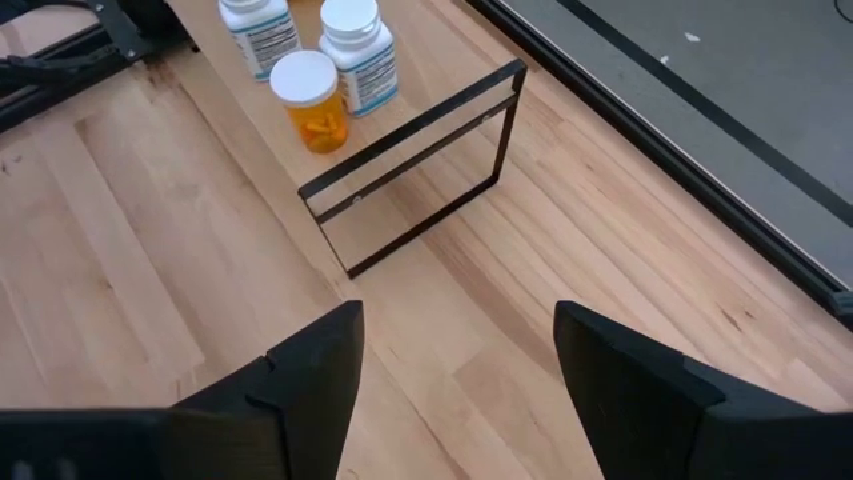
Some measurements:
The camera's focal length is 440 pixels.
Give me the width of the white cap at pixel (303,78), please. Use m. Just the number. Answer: 0.045
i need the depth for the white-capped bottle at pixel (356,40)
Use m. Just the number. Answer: 0.293
